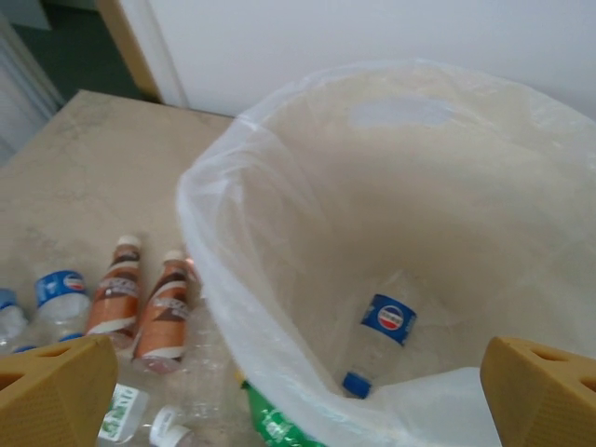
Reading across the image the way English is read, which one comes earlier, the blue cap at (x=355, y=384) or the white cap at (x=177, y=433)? the white cap
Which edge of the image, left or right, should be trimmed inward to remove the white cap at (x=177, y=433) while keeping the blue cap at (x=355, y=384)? left
